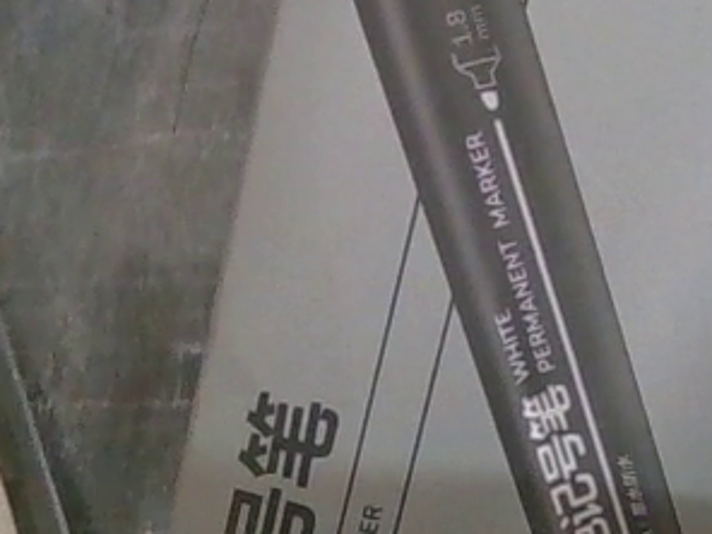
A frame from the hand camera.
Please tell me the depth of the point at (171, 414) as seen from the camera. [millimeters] It's about 128 mm away.
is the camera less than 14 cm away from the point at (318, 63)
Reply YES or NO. YES
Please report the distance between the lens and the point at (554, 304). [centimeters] I'd estimate 8.7 cm.
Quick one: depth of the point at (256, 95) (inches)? Maybe 4.7 in.
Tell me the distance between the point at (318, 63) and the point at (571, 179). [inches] Straight line: 1.0 in.
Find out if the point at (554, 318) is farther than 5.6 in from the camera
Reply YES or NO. NO
